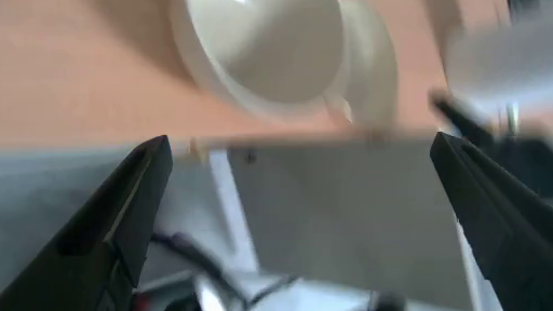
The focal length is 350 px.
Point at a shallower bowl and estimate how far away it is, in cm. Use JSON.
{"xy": [371, 61], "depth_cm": 42.0}
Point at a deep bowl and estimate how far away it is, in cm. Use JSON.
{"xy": [257, 34], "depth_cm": 29.9}
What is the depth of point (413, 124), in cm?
47.4
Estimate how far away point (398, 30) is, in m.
0.481
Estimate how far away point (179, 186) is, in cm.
102.6
